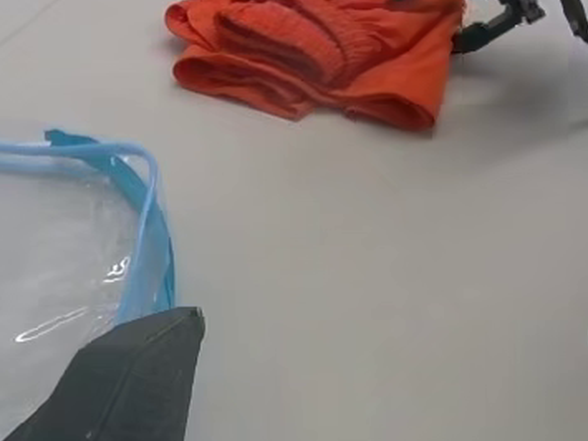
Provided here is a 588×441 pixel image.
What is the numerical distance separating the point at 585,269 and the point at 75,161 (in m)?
0.289

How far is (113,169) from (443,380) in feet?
0.671

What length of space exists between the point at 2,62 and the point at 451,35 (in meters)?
0.304

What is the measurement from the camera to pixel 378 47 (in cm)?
45.3

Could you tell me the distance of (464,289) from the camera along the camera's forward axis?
0.332 m

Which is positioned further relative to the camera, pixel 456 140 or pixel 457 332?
pixel 456 140

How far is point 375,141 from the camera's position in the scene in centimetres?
42.1

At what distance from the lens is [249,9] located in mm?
443

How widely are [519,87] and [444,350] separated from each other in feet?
0.856

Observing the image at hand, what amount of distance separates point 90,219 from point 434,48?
26.2 centimetres

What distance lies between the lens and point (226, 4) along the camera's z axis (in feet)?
1.518

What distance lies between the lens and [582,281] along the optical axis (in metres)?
0.346

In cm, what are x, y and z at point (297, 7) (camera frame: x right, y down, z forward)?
(0.3, -13.9, 44.8)

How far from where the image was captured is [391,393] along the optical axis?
27.9 cm

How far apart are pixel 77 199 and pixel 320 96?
0.171 m

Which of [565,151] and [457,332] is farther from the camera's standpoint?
[565,151]

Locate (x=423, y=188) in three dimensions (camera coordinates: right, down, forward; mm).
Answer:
(78, -19, 392)

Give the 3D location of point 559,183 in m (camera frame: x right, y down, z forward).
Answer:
(0.168, -0.024, 0.406)

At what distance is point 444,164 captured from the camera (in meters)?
0.410

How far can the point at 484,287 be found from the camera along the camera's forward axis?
334mm

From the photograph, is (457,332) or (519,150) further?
(519,150)
